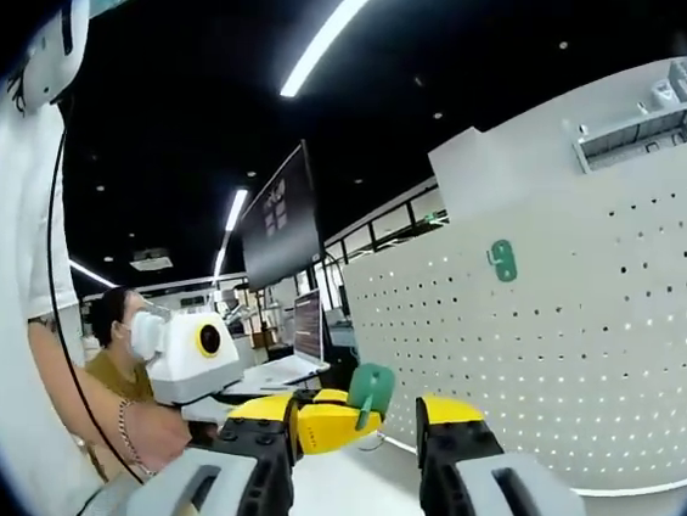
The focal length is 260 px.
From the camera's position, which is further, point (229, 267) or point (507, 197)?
point (229, 267)

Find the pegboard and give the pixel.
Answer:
(581, 343)

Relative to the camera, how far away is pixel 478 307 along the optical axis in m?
0.27

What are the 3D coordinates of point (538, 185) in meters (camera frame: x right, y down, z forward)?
(1.893, -0.758, 1.929)

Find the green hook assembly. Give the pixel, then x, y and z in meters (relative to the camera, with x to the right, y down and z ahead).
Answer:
(370, 388), at (0.015, 0.074, 0.132)

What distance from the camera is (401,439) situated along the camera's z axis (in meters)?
0.39

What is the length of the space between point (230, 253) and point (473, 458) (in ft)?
17.18

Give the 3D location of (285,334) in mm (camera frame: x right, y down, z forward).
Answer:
(-983, 1258, 4094)

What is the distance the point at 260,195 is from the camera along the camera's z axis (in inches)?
36.93

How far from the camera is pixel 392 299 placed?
1.283 feet

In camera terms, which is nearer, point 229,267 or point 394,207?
point 394,207

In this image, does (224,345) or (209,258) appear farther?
(209,258)

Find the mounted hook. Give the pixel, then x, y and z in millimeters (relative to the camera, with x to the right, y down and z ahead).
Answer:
(502,261), at (169, 1, 236)

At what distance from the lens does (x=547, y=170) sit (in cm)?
181.8

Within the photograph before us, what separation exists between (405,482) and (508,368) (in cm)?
25.2

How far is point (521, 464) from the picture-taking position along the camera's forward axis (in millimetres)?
36

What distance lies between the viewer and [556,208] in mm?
180

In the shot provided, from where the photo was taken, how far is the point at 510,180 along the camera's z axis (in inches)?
85.59

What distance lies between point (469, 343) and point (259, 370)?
819 millimetres

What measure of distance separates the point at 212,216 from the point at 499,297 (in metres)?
4.01
